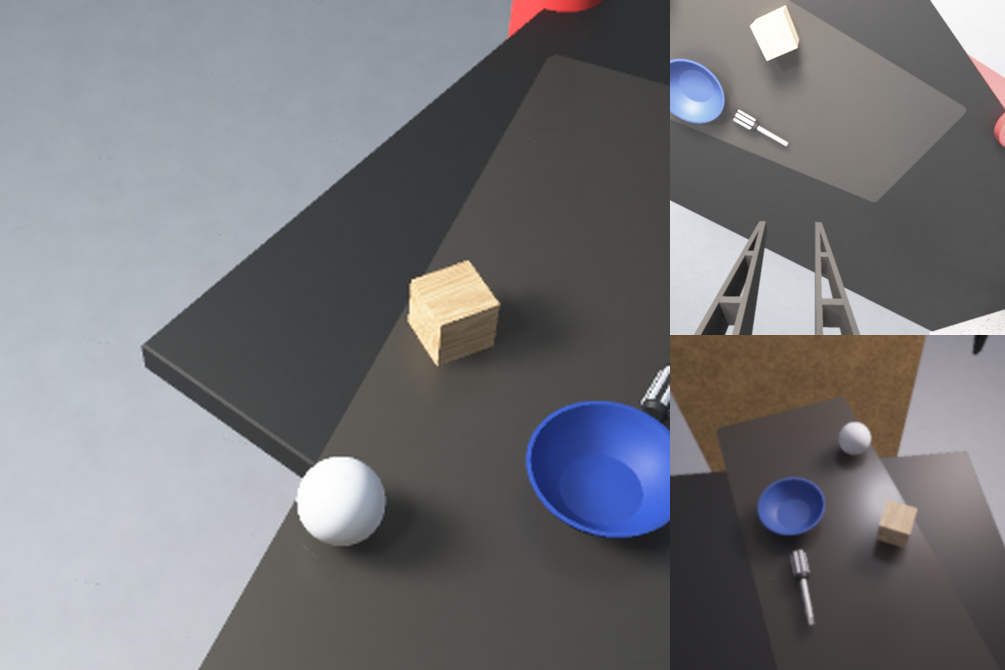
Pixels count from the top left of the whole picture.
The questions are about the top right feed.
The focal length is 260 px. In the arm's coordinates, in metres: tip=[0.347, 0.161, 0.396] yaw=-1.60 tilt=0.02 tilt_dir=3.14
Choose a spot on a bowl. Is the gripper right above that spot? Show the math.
Bowl: at (690, 90)
Spot straight below the gripper: (806, 46)
Gap right in the picture ≈ -0.197 m
Gap up in the picture ≈ -0.073 m
Picture right, in the arm's axes = (cos(yaw), sin(yaw)) = (cos(-1.60), sin(-1.60)) = (-0.029, -1.000)
Picture up, in the arm's axes = (-sin(yaw), cos(yaw)) = (1.000, -0.029)
Move = gap right × picture right + gap up × picture up = -0.197 × (-0.029, -1.000) + (-0.073) × (1.000, -0.029) = (-0.067, 0.199) m
New position = tip + move = (0.347, 0.161) + (-0.067, 0.199) = (0.280, 0.360) m
Length of the move = √((-0.067)² + 0.199²) = 0.210 m
Lined up (within 0.02 m)? 0.210 ≥ 0.02, so no
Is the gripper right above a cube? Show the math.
Cube: at (775, 33)
Spot straight below the gripper: (806, 46)
Gap right in the picture ≈ -0.040 m
Gap up in the picture ≈ 0.027 m
Picture right, in the arm's axes = (cos(yaw), sin(yaw)) = (cos(-1.60), sin(-1.60)) = (-0.029, -1.000)
Picture up, in the arm's axes = (-sin(yaw), cos(yaw)) = (1.000, -0.029)
Move = gap right × picture right + gap up × picture up = -0.040 × (-0.029, -1.000) + 0.027 × (1.000, -0.029) = (0.028, 0.039) m
New position = tip + move = (0.347, 0.161) + (0.028, 0.039) = (0.375, 0.200) m
Length of the move = √(0.028² + 0.039²) = 0.048 m
Lined up (within 0.02 m)? 0.048 ≥ 0.02, so no
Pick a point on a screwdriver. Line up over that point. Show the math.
Screwdriver: at (753, 125)
Spot straight below the gripper: (806, 46)
Gap right in the picture ≈ -0.092 m
Gap up in the picture ≈ -0.129 m
Picture right, in the arm's axes = (cos(yaw), sin(yaw)) = (cos(-1.60), sin(-1.60)) = (-0.029, -1.000)
Picture up, in the arm's axes = (-sin(yaw), cos(yaw)) = (1.000, -0.029)
Move = gap right × picture right + gap up × picture up = -0.092 × (-0.029, -1.000) + (-0.129) × (1.000, -0.029) = (-0.126, 0.096) m
New position = tip + move = (0.347, 0.161) + (-0.126, 0.096) = (0.221, 0.257) m
Length of the move = √((-0.126)² + 0.096²) = 0.158 m
Already lined up (within 0.02 m)? 0.158 ≥ 0.02, so no
